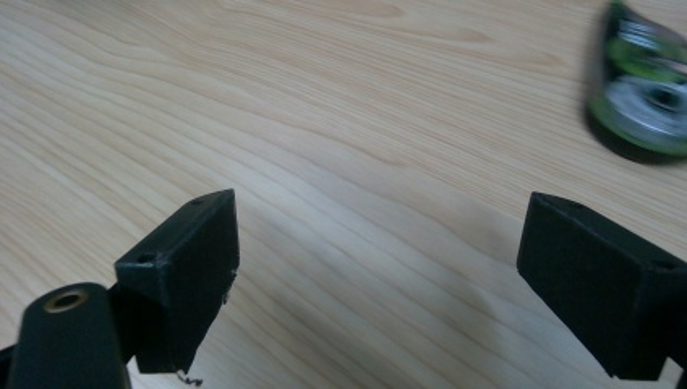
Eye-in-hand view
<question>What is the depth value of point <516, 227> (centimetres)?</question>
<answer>I'd estimate 12.6 centimetres.</answer>
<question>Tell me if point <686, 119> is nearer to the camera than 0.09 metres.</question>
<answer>No.</answer>
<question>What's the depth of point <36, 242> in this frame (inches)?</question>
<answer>Somewhere near 5.1 inches.</answer>
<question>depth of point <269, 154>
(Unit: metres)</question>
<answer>Looks like 0.147 metres.</answer>
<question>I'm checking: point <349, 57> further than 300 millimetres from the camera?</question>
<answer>No.</answer>
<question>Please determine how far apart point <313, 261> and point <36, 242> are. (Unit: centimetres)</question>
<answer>Looks like 10.4 centimetres.</answer>
